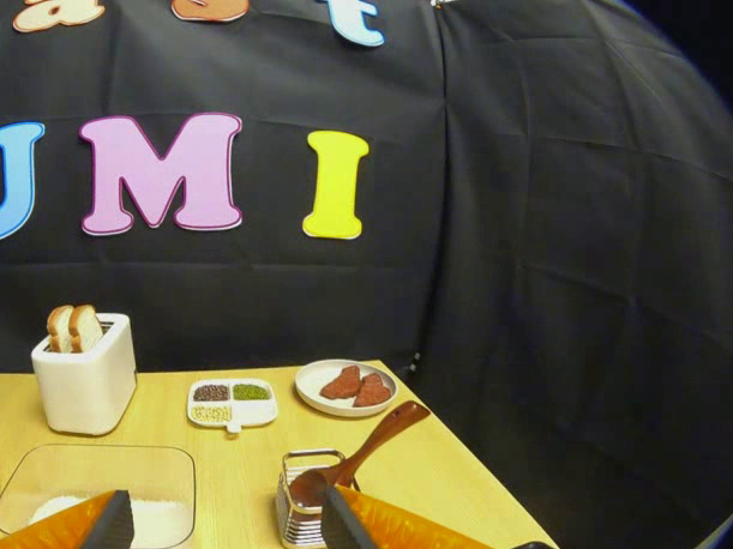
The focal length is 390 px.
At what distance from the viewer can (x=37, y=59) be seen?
0.52m

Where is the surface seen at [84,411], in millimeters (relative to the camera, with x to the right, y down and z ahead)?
(-415, 235, 429)

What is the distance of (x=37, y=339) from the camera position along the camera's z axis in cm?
62.2

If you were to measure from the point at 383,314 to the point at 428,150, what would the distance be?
0.58m

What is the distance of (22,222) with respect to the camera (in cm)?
57.6

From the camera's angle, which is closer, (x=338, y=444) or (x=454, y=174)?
(x=338, y=444)

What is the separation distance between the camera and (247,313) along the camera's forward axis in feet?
2.93

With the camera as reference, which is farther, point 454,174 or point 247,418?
point 454,174

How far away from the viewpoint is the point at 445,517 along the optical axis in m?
0.42

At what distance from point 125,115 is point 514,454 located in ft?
4.36

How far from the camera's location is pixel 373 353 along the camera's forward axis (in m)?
1.12

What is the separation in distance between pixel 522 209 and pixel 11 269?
4.128 ft

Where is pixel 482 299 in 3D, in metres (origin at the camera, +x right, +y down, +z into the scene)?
(0.332, 0.065, 1.043)

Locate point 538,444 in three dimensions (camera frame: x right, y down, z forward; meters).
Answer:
(0.486, 0.441, 0.830)

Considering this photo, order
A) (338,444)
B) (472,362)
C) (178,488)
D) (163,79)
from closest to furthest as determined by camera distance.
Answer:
(178,488), (338,444), (163,79), (472,362)

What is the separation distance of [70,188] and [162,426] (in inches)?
23.99

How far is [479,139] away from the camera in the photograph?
104.9 centimetres

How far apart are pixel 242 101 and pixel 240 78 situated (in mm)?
76

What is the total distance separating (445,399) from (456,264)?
0.45 metres

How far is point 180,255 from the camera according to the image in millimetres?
787

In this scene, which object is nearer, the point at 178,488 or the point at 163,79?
the point at 178,488

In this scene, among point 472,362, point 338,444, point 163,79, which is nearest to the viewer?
point 338,444

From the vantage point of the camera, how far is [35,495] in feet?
0.80
